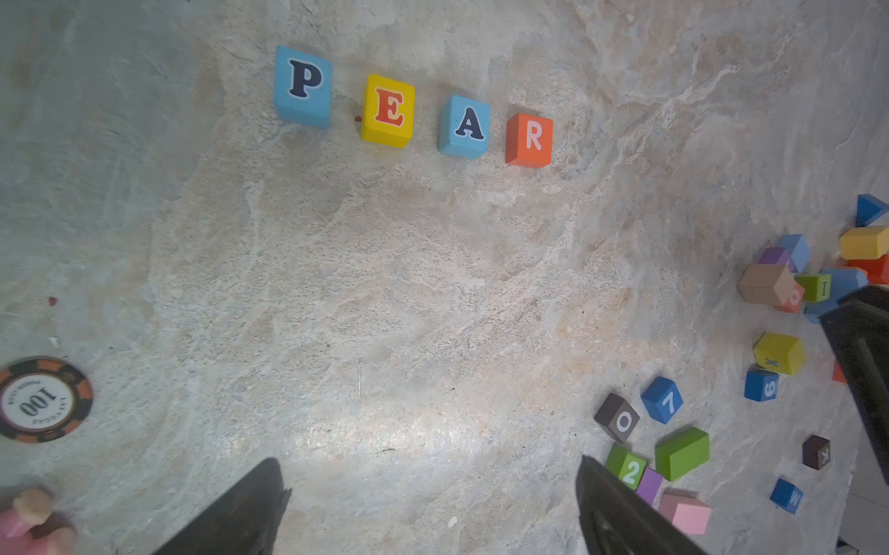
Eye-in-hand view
[request] Is the pink block at pixel x=686, y=511 still farther away than 2 in along the line the tool tip is pointing? Reply YES or NO.
[reply] YES
[request] What up/down adjustment of the end effector, in its own frame, centers it on the cube at pixel x=464, y=126?
[reply] 3 in up
[request] Give the horizontal offset in the image from the fingertips to the pink block at pixel x=686, y=511.
[reply] 10 in right
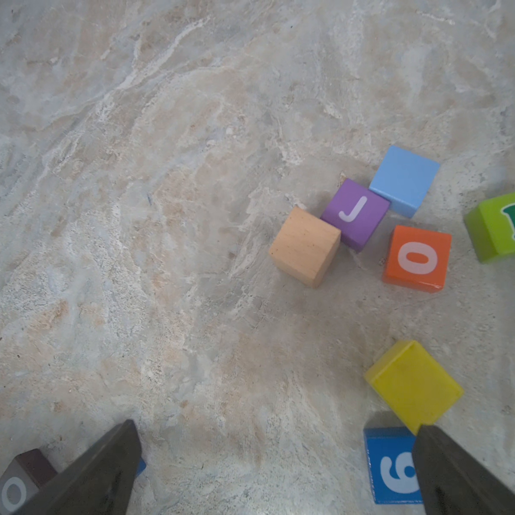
[request] Is the block at pixel x=405, y=174 still farther away than 8 in along the line the tool tip is pointing? Reply YES or NO.
[reply] NO
[request] Give the horizontal offset in the image from the fingertips to the block at pixel x=405, y=174.
[reply] 3 in right
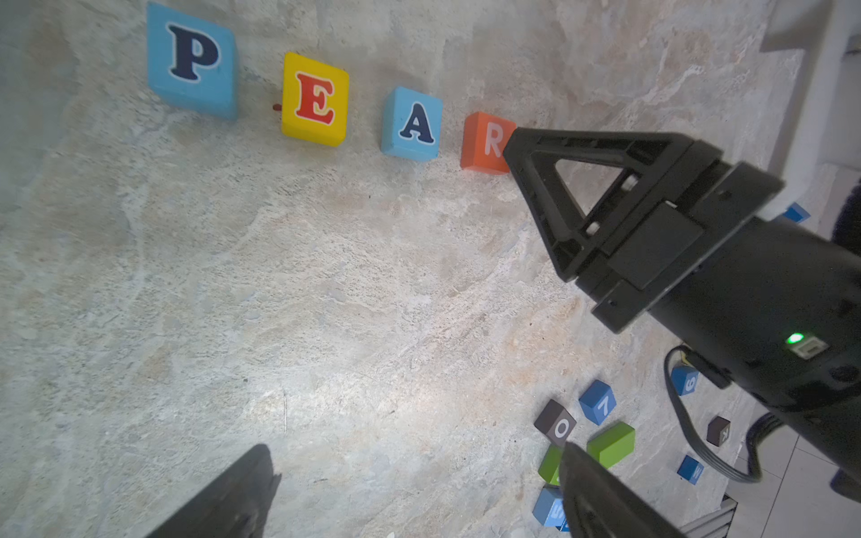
[request] Is the block at pixel x=189, y=45 still farther away than 2 in along the line the tool tip is pointing? Reply YES or NO.
[reply] YES
[request] Give the horizontal offset in the image from the fingertips to the cube at pixel x=315, y=97.
[reply] 2 in left
